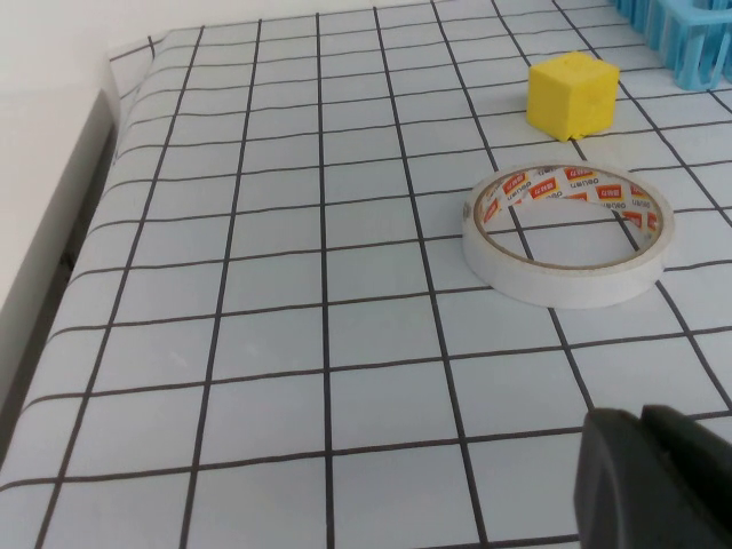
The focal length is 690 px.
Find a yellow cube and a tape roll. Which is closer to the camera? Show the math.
Yellow cube: pixel (573, 86), depth ≈ 38.6 cm
Tape roll: pixel (538, 283), depth ≈ 29.9 cm
Compare the depths: 29.9 < 38.6
Closer to the camera: tape roll
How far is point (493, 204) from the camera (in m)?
0.354
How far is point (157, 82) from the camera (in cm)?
52.5
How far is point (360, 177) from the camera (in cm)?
40.0
